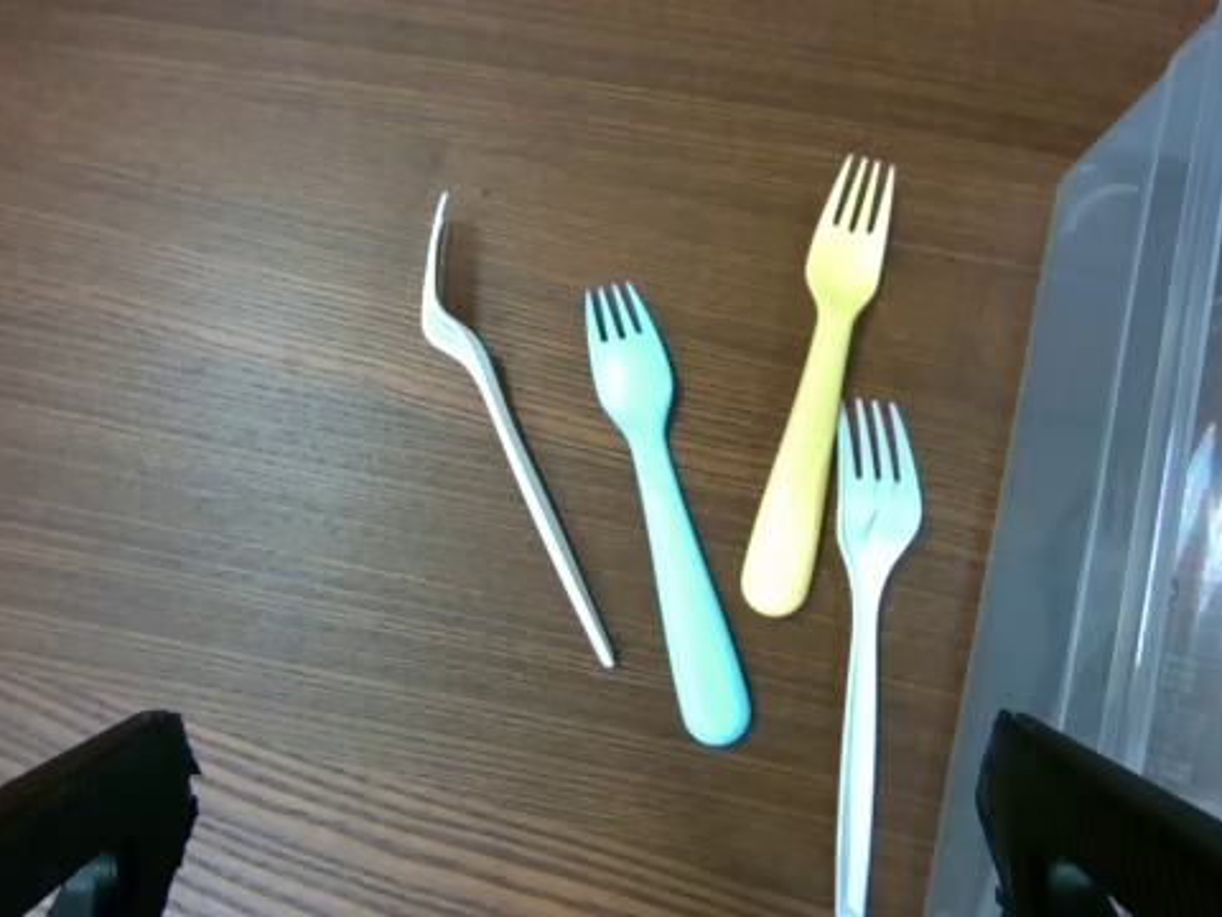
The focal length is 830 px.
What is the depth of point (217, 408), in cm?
28.6
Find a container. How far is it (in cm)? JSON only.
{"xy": [1190, 607], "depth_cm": 26.9}
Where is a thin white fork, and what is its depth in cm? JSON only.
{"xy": [879, 492], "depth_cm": 26.5}
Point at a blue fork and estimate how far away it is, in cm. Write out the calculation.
Position in the image: (625, 342)
Opposite edges: (611, 291), (729, 742)
Size in pixels = sqrt((729 - 611)**2 + (742 - 291)**2) = 466 px
True size ~ 15.5 cm
Distance from the camera = focal length * true size / size in pixels = 830 * 15.5 / 466 = 27.6 cm
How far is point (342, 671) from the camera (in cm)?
27.1
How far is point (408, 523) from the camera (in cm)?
27.8
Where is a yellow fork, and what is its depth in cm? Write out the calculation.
Position in the image: (851, 238)
Opposite edges: (771, 615), (866, 159)
Size in pixels = sqrt((866 - 771)**2 + (615 - 159)**2) = 466 px
True size ~ 16.6 cm
Distance from the camera = focal length * true size / size in pixels = 830 * 16.6 / 466 = 29.6 cm
